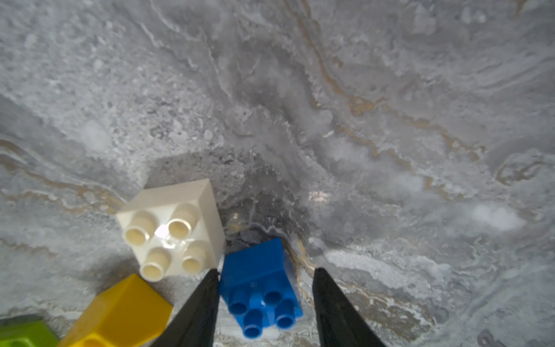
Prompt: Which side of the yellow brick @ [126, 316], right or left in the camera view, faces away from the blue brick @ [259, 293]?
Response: left

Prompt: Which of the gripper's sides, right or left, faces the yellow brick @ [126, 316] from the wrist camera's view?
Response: left

